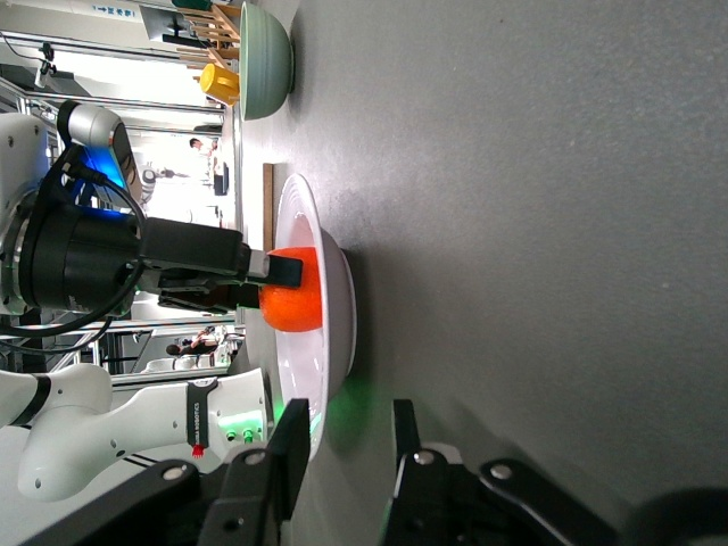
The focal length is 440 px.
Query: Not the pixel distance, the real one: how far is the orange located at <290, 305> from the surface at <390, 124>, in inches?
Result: 5.6 inches
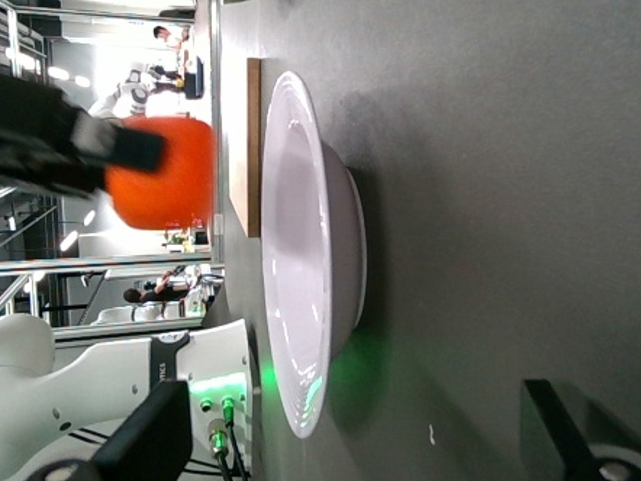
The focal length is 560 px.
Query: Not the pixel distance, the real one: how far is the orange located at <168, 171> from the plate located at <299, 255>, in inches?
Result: 4.5 inches
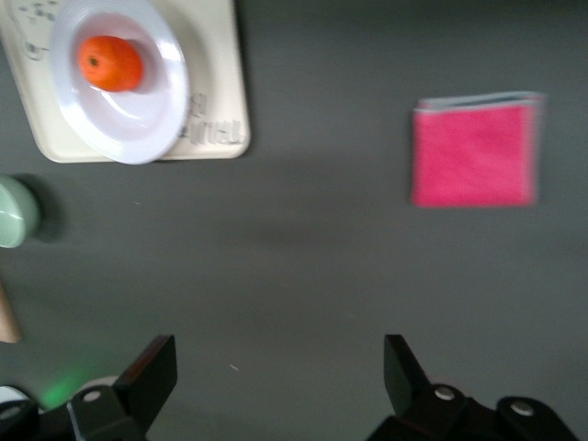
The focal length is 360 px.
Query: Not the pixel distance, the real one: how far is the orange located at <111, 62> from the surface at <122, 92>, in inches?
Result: 3.0 inches
